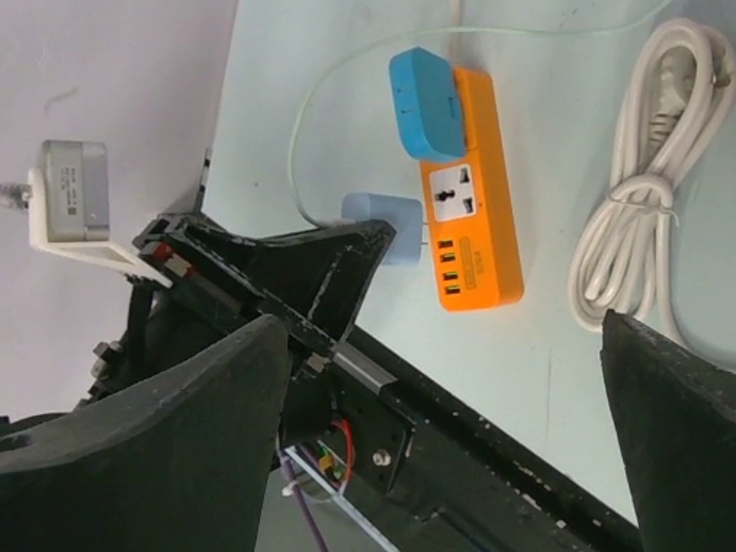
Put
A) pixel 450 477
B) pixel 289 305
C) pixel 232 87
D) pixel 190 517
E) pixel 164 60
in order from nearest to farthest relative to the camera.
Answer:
pixel 190 517 < pixel 289 305 < pixel 450 477 < pixel 232 87 < pixel 164 60

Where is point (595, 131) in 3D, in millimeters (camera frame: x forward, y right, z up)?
(366, 140, 89)

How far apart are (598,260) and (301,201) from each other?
298 millimetres

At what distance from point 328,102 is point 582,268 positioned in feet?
0.896

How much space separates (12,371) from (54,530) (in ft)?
2.421

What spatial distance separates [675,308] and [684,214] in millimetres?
55

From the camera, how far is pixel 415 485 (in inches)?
19.59

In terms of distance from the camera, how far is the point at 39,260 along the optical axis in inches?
26.72

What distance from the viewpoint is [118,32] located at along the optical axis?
623 mm

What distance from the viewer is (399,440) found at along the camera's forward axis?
49.8cm

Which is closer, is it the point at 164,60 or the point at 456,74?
the point at 456,74

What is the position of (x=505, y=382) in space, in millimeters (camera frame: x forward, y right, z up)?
(432, 97, -75)

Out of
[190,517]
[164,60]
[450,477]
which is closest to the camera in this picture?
[190,517]

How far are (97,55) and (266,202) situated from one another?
21.4cm

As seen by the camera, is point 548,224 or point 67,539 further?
point 548,224

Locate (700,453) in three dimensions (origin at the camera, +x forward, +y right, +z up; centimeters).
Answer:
(8.7, 4.9, -2.6)

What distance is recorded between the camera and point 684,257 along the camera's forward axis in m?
0.336

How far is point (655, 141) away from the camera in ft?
1.033

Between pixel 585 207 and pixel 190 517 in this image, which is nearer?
pixel 190 517

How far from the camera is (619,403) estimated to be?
0.424ft

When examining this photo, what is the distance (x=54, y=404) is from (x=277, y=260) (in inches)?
22.54

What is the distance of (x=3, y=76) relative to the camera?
1.897ft

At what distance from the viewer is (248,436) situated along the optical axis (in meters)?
0.122
